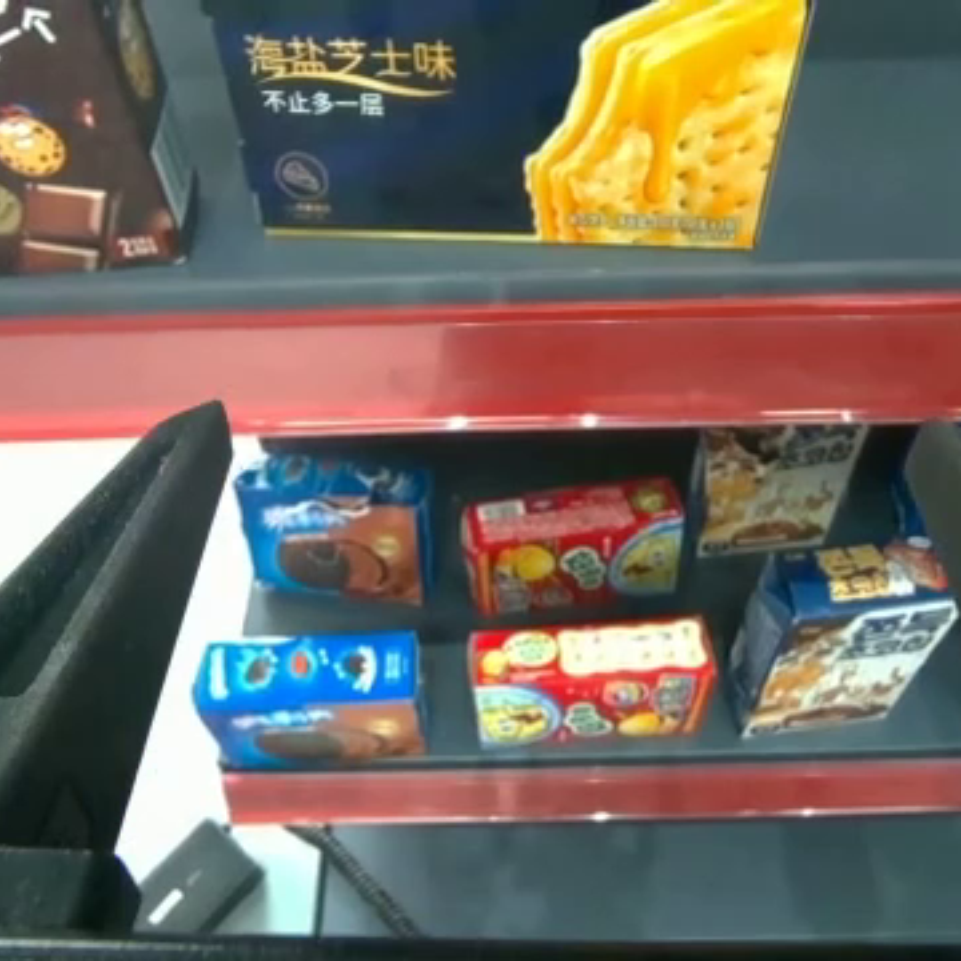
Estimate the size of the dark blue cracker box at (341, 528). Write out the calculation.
Real size ~ 12.9 cm
Edge pixels: (243, 516), (431, 539)
Size in pixels = sqrt((431 - 243)**2 + (539 - 516)**2) = 189 px
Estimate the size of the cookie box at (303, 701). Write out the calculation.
Real size ~ 13.1 cm
Edge pixels: (196, 707), (417, 696)
Size in pixels = sqrt((417 - 196)**2 + (707 - 696)**2) = 221 px
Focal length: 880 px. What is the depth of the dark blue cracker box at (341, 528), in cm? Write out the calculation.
Depth = focal length * real size / size in pixels = 880 * 12.9 / 189 = 60.1 cm
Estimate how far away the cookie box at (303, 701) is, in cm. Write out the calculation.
Depth = focal length * real size / size in pixels = 880 * 13.1 / 221 = 52.2 cm
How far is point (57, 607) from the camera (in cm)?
9.0
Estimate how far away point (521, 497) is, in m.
0.59
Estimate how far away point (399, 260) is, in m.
0.27
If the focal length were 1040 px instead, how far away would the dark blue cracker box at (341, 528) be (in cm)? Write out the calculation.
Depth = focal length * real size / size in pixels = 1040 * 12.9 / 189 = 71.0 cm
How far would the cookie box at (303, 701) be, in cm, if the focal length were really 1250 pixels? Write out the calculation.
Depth = focal length * real size / size in pixels = 1250 * 13.1 / 221 = 74.1 cm
